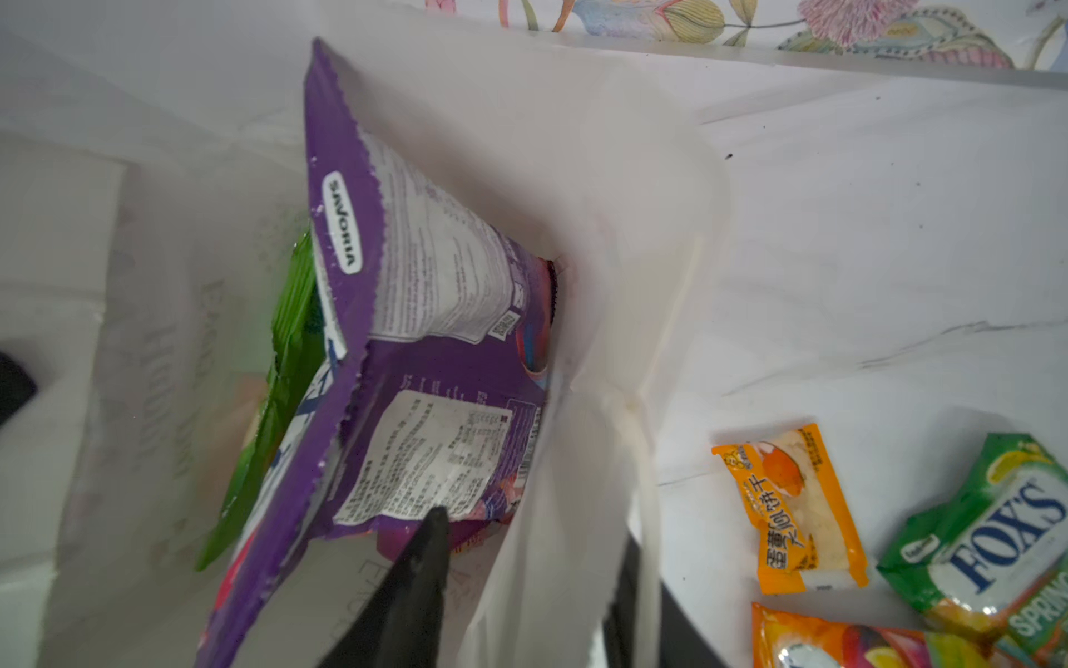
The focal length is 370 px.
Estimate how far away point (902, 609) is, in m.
0.249
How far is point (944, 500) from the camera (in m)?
0.260
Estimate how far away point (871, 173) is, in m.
0.329
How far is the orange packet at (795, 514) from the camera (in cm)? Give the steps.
True size ≈ 6.4 cm
Edge pixels: (757, 528), (843, 497)
Apparent size = √((843 - 757)² + (528 - 497)²) = 91 px
Depth = focal length × true size / apparent size = 370 × 6.4 / 91 = 26.0 cm
